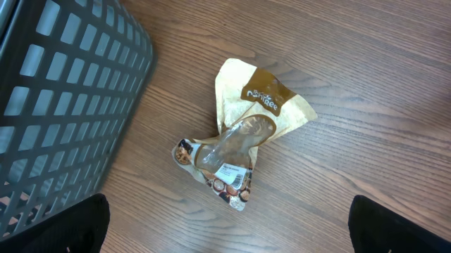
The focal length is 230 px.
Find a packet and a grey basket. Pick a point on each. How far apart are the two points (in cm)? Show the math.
Packet: at (262, 111), depth ≈ 32.6 cm
Grey basket: at (79, 57), depth ≈ 23.7 cm
Difference in the image plane ≈ 21.1 cm
Depth difference = 32.6 − 23.7 = 8.9 cm
Straight-line distance = √(difference in the image plane² + depth difference²) = √(21.1² + 8.9²) = 22.9 cm
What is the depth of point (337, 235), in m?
0.371
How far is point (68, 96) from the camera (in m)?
0.250
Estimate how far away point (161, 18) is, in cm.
40.9
